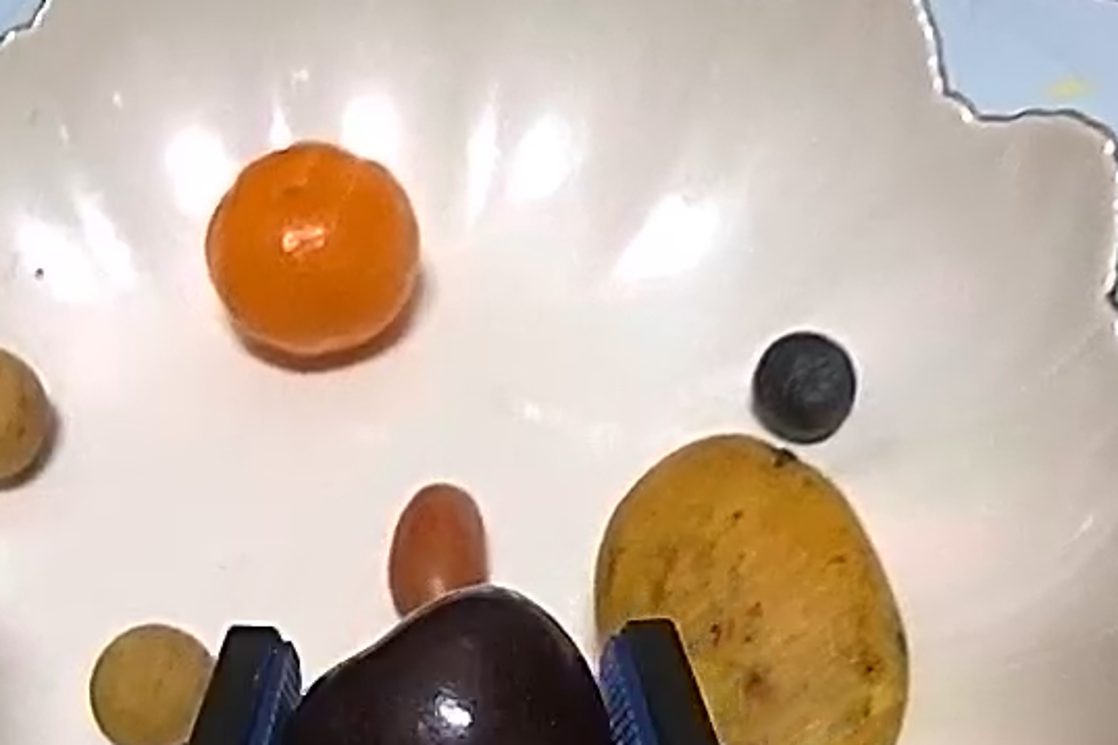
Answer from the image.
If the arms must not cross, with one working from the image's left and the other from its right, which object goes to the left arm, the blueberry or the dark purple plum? the dark purple plum
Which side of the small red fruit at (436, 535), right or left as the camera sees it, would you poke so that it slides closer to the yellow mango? left
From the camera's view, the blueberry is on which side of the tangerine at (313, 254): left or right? right
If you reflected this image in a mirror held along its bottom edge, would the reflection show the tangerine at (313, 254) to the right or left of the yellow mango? left
